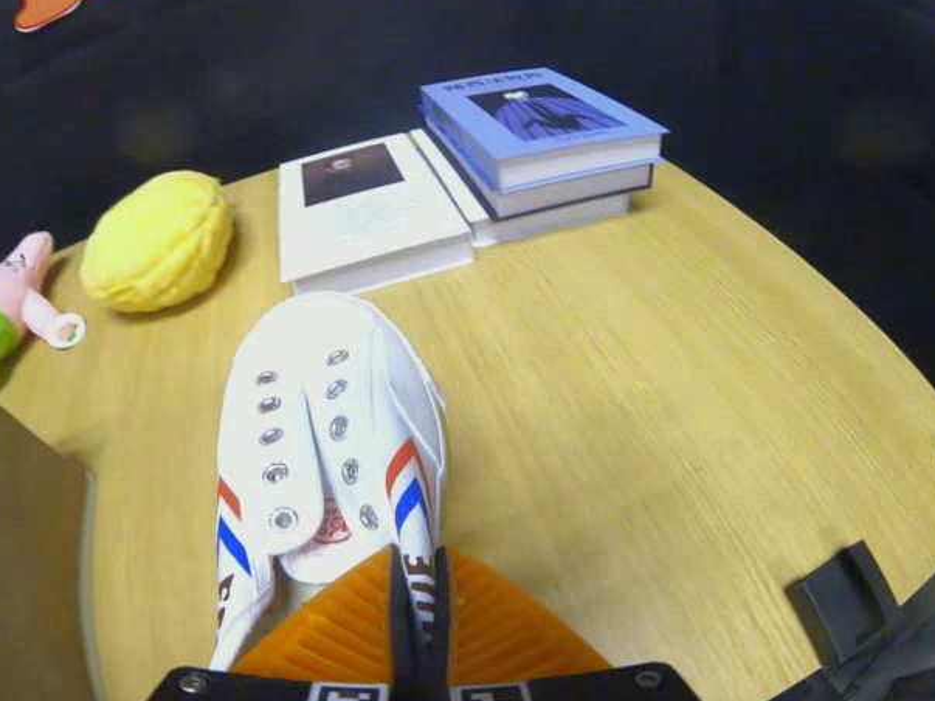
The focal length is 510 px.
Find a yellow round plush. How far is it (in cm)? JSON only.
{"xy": [157, 247], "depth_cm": 39.6}
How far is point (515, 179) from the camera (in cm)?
37.5
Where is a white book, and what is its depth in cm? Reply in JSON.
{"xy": [371, 224], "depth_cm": 44.0}
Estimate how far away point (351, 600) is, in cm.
10.7
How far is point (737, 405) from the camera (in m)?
0.281
